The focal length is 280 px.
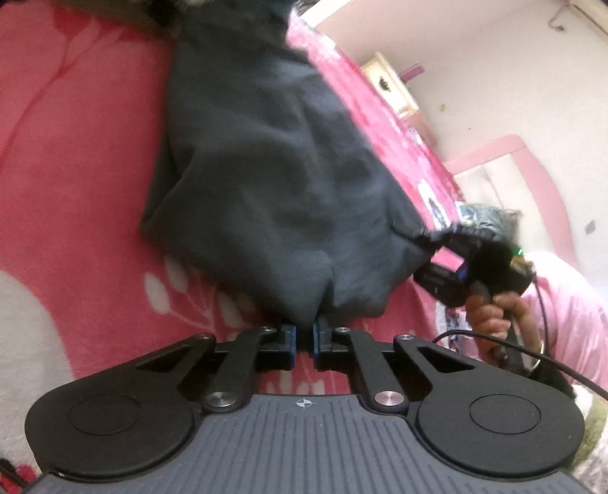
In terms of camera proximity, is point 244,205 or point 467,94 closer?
point 244,205

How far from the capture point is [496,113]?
1202 mm

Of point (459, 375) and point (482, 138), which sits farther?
point (482, 138)

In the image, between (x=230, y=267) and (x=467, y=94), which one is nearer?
(x=230, y=267)

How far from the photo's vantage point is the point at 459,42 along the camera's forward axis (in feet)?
4.240

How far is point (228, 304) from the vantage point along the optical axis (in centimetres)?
14.1

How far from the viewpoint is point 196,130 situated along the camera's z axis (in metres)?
0.138

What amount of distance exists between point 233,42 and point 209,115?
9.4 cm

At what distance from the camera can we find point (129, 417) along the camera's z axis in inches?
1.87

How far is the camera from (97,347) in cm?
8.6

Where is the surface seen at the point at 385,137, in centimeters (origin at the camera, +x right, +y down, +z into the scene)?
(17.3, -25.5, 58.5)

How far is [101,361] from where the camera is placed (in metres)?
0.085

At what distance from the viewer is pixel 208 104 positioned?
15.0cm

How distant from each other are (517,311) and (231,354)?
0.308m

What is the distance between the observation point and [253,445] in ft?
0.156

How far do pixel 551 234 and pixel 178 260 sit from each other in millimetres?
1448

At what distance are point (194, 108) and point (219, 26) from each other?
0.101m

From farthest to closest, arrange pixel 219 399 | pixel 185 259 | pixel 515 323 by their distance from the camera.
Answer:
pixel 515 323 → pixel 185 259 → pixel 219 399

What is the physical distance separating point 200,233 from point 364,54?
187.2cm

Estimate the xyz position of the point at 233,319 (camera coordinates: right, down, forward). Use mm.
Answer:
(-38, 35, 140)

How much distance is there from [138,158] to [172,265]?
6.4cm

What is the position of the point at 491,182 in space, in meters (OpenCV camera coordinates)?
(0.915, -0.344, 1.176)

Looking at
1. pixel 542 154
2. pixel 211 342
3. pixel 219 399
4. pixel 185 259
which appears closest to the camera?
pixel 219 399
